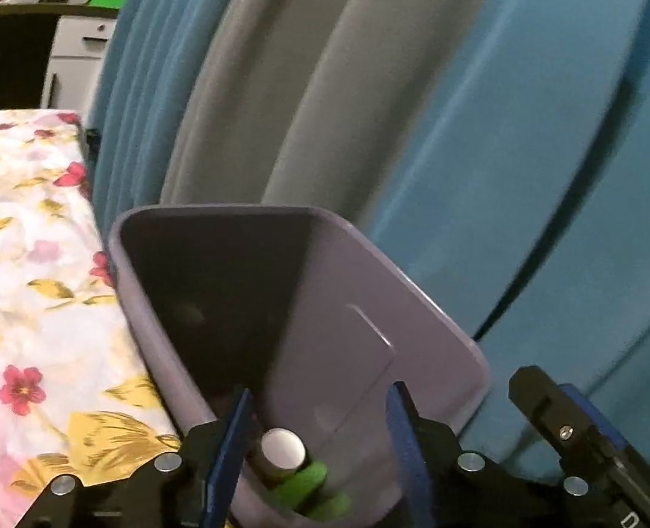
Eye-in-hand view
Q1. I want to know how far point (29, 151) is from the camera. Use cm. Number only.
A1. 30.1

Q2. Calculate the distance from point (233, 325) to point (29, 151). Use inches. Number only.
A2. 12.6

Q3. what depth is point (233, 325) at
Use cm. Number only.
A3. 36.9

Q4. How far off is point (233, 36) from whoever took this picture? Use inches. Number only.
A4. 13.2

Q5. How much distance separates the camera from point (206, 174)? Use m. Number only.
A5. 0.421

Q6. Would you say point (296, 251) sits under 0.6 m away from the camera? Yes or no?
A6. Yes

